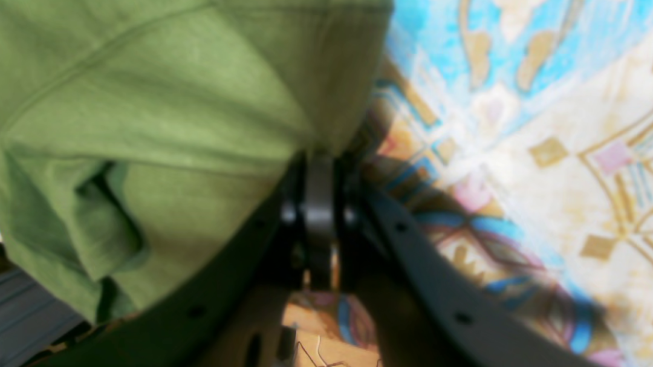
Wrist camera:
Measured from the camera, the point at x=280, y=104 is eleven centimetres away.
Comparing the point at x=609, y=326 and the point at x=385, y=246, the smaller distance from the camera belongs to the point at x=385, y=246.
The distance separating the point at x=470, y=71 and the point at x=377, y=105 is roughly three centimetres.
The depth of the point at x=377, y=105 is ten centimetres.
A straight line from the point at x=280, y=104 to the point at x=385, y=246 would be six centimetres long.
